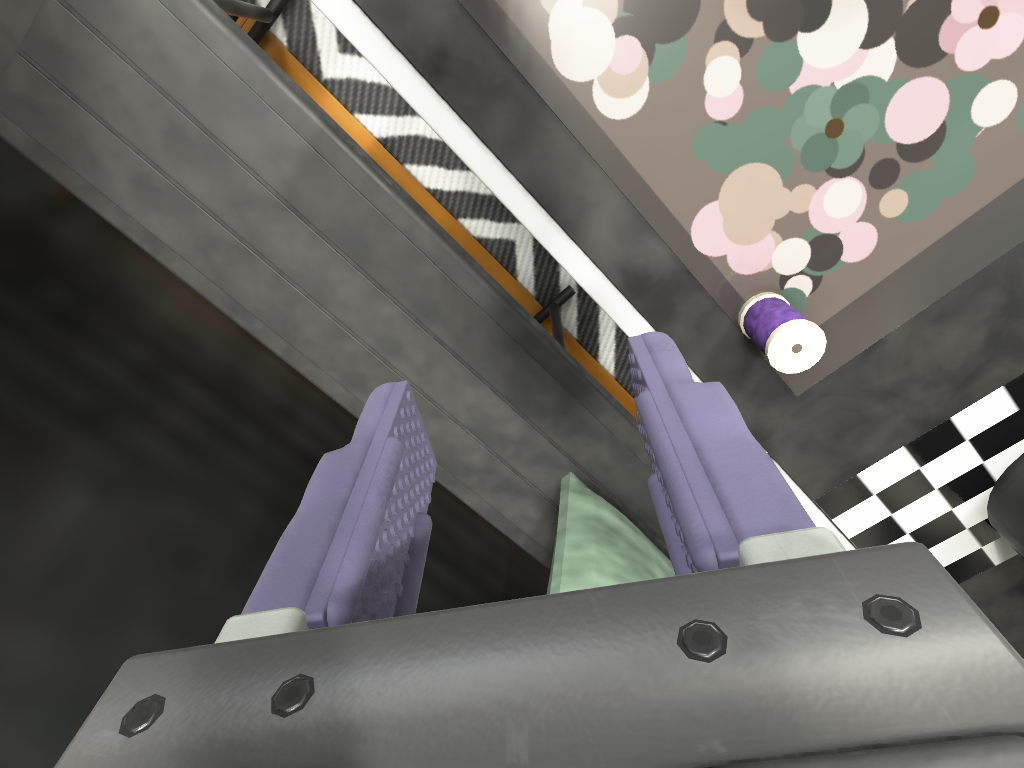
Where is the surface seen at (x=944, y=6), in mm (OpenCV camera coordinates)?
(217, -189, 287)

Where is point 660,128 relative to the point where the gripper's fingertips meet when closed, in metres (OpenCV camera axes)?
(0.078, -0.146, 0.162)

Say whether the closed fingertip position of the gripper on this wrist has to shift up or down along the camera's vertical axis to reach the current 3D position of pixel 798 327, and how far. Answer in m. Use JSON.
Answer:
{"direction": "up", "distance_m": 0.036}

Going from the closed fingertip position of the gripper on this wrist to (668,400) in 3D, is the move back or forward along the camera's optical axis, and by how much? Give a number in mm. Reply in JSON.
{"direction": "back", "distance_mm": 39}

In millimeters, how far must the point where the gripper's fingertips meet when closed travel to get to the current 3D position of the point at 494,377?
599

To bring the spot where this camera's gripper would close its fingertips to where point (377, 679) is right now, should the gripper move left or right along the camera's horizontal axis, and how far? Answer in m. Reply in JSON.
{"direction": "left", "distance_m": 0.018}

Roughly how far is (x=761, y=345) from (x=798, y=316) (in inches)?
0.98

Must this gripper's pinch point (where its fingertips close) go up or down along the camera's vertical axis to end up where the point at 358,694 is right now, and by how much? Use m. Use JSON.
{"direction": "down", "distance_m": 0.027}

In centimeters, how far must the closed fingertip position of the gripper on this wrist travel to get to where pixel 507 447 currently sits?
65.5

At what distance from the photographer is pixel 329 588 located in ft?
0.292

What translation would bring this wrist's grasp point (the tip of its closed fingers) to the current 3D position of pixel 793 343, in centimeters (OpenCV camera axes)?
(15.3, -2.8, 16.7)

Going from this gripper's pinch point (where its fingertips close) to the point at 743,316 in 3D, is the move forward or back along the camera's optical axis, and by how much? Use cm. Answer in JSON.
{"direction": "forward", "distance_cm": 20.8}

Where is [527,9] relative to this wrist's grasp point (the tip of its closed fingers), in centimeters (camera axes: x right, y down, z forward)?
(0.4, -19.5, 13.7)

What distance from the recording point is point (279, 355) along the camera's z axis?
2.439 ft

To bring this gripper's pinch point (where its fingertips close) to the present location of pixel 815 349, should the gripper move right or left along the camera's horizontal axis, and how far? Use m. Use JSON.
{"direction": "right", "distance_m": 0.166}

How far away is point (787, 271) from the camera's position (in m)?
0.352

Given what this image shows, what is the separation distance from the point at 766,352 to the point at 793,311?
0.105 ft

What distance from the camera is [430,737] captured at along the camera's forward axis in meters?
0.054

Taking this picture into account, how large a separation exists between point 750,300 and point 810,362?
5.6 cm

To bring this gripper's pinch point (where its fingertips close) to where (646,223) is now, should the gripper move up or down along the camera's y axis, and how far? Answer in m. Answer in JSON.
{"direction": "up", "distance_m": 0.101}
